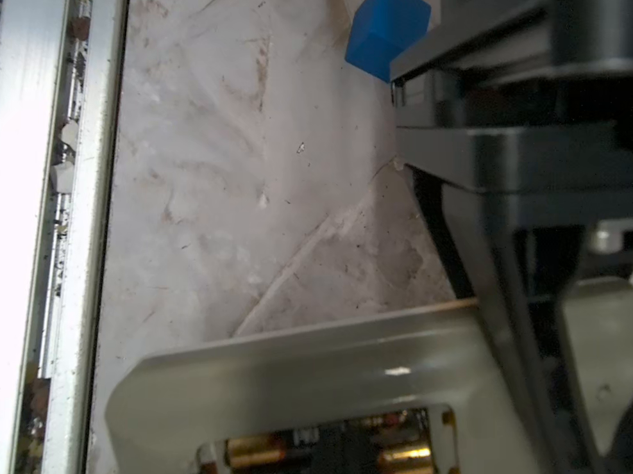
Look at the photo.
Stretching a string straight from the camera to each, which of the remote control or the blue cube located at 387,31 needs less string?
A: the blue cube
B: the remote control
B

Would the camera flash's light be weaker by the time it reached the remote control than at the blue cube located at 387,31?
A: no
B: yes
A

